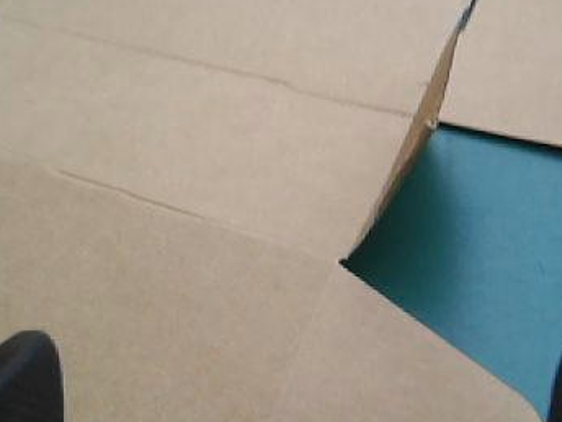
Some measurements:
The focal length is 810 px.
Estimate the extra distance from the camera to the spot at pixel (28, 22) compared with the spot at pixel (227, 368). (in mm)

Around 139 mm, I think.

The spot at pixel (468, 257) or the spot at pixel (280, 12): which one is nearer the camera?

It's the spot at pixel (468, 257).

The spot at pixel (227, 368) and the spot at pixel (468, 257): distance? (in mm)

Estimated: 114 mm.

